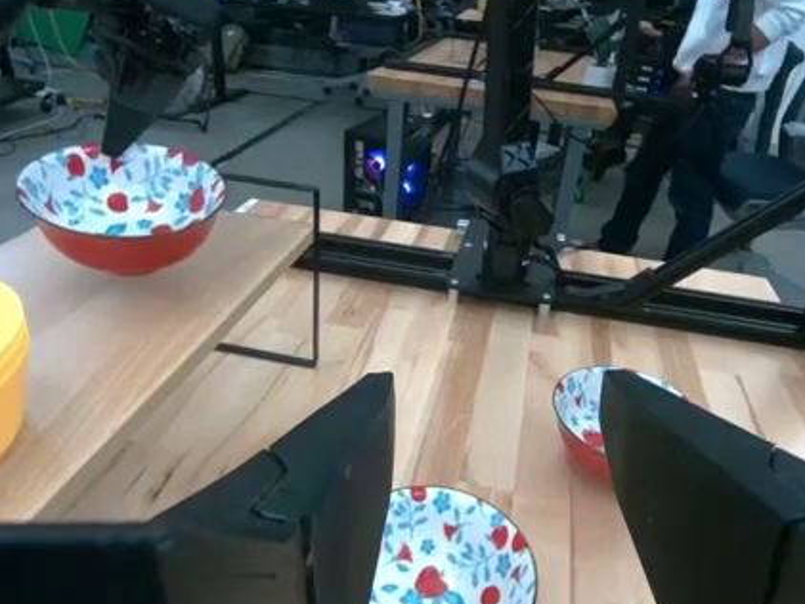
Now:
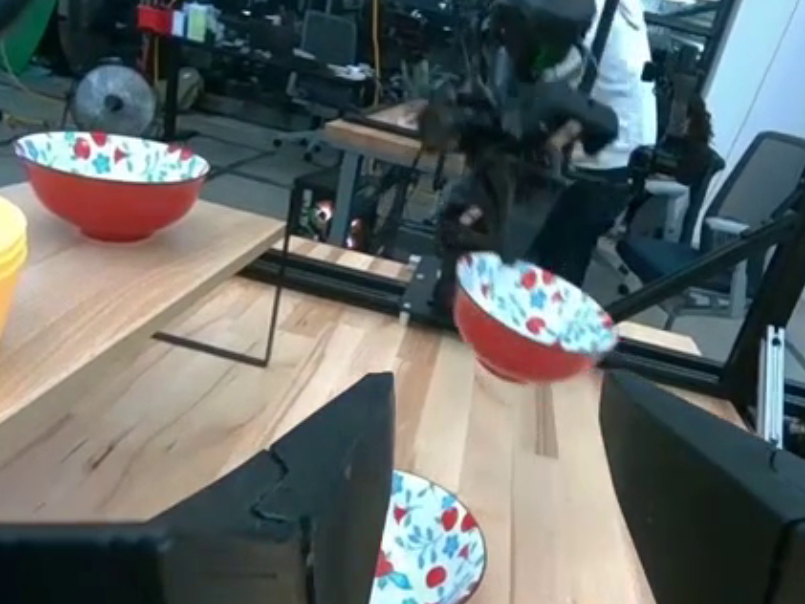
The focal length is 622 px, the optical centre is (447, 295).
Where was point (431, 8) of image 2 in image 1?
out of view
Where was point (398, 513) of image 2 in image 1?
[448, 529]
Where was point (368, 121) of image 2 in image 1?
[409, 65]
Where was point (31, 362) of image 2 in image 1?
[52, 448]
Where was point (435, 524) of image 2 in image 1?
[486, 541]
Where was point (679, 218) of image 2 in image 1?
[754, 125]
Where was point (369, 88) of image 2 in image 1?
[413, 22]
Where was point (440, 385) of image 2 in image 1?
[493, 367]
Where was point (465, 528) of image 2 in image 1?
[516, 548]
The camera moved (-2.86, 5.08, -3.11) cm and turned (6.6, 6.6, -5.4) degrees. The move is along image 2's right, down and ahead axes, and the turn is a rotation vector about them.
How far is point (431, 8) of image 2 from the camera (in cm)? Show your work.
In image 1: out of view, so can't triangulate
Depth ≈ 385.3 cm
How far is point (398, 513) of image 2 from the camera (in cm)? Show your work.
In image 1: (448, 529)
Lens distortion: small
Corrected for the turn = (448, 529) rotated by (-6.6, -6.6, 5.4) degrees = (347, 613)
Shift in y = 613 - 513 = 100 px
Pixels from centre = 613 - 295 = 318 px
Depth = (focal length · move down - pixels from centre · move ahead) / shift = (622 · 5.08 - 318 · (-3.11)) / 100 = (3159.76 - (-988.98)) / 100 = 4148.74 / 100 = 41.5 cm
